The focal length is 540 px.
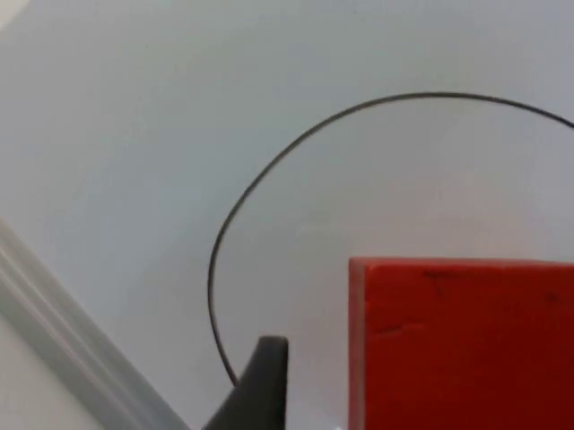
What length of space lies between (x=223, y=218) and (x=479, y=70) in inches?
3.34

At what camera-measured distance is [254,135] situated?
0.159m

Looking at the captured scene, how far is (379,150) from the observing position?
6.21 inches

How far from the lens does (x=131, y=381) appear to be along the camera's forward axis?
15.6 centimetres

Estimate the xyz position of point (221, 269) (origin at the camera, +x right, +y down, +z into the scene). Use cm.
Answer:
(-1.9, 1.1, 15.7)

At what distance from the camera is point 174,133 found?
16.0 centimetres

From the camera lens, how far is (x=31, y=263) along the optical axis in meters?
0.158

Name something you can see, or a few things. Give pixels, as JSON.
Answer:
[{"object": "red cube", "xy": [462, 345]}]

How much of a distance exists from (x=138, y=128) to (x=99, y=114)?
0.012m

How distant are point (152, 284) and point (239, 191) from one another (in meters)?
0.037

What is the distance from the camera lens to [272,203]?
15.8cm

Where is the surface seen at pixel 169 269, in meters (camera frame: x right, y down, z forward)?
(-0.034, 0.011, 0.157)

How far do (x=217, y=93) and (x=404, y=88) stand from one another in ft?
0.178

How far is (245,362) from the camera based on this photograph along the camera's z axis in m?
0.155

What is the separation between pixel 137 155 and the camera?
15.9 centimetres
